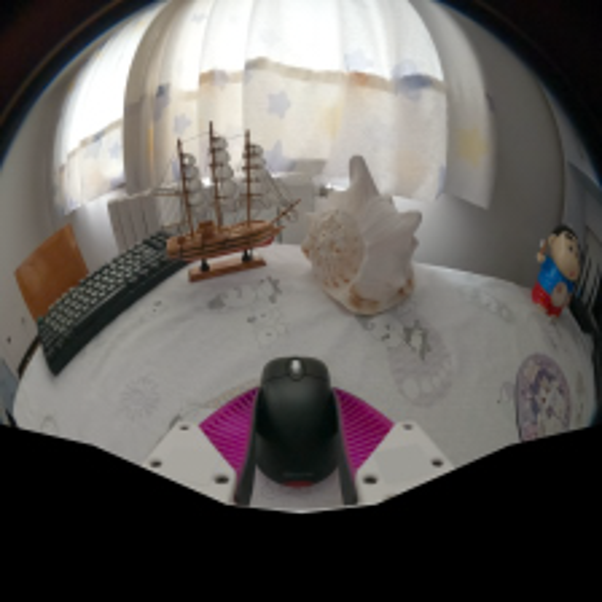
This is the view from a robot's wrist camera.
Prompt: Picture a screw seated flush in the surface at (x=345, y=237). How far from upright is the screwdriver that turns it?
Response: Approx. 67 deg

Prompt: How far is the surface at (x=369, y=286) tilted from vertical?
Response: Approx. 11 deg

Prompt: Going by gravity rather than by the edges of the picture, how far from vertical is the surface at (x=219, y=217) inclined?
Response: Approx. 7 deg

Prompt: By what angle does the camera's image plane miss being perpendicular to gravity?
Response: Approx. 52 deg

